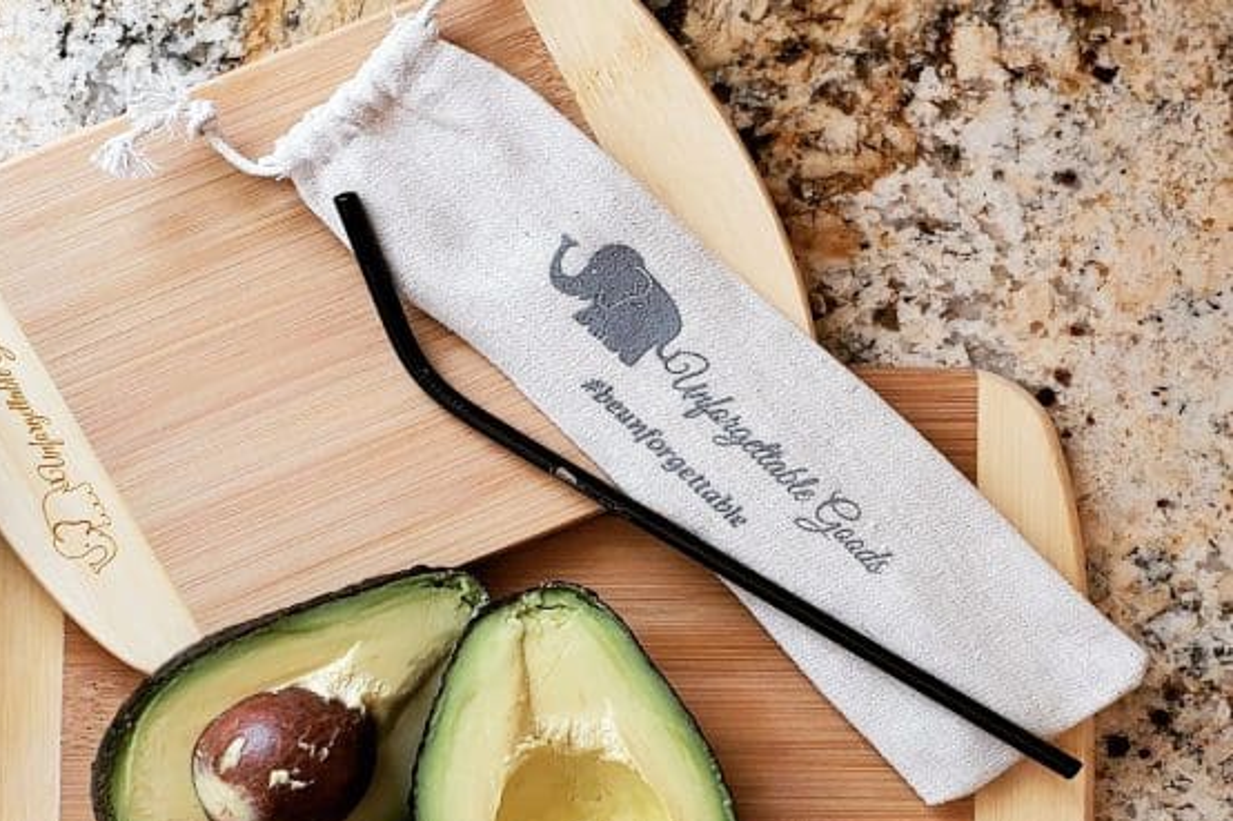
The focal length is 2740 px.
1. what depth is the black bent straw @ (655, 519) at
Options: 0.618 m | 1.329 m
0.618 m
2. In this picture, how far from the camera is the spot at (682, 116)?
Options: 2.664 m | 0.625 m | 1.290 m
0.625 m
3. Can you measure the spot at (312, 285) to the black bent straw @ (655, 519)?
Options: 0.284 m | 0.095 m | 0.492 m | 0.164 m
0.095 m
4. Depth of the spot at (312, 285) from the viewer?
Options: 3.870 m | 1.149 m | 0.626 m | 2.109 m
0.626 m
